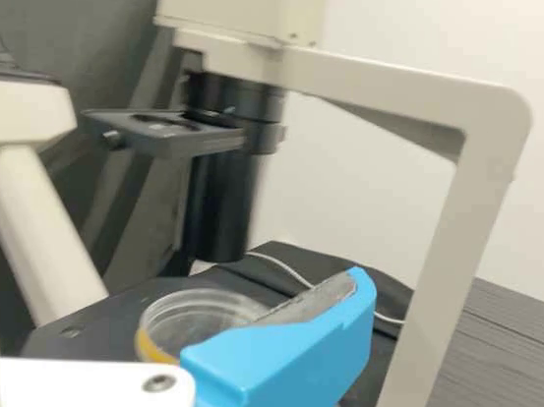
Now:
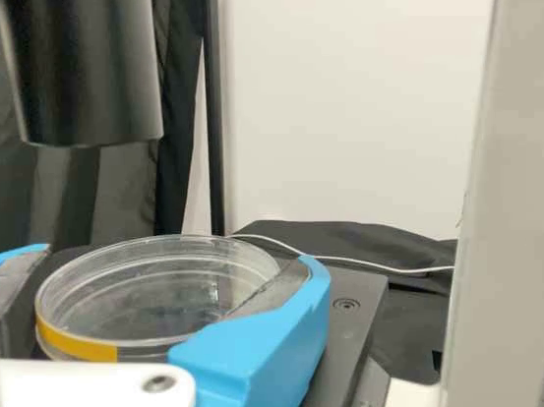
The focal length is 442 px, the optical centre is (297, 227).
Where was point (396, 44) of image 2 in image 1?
[400, 185]
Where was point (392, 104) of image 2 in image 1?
[388, 229]
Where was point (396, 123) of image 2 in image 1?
[389, 245]
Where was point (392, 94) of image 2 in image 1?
[390, 222]
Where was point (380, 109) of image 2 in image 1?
[377, 231]
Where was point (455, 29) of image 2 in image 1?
[448, 186]
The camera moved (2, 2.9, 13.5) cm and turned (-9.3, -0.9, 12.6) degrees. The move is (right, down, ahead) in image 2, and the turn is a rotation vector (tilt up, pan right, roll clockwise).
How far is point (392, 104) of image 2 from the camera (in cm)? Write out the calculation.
Same point in image 1: (388, 229)
Lens distortion: small
Without the rotation = (388, 229) rotated by (9.3, 0.9, -12.6) degrees = (387, 136)
Parallax in y = 136 − 104 = 32 px
Pixels from centre = 136 − 227 = -91 px
Depth = (focal length × move down − pixels from centre × move ahead) / parallax = (442 × 2.9 − (-91) × 13.5) / 32 = (1281.8 − (-1228.5)) / 32 = 2510.3 / 32 = 78.4 cm
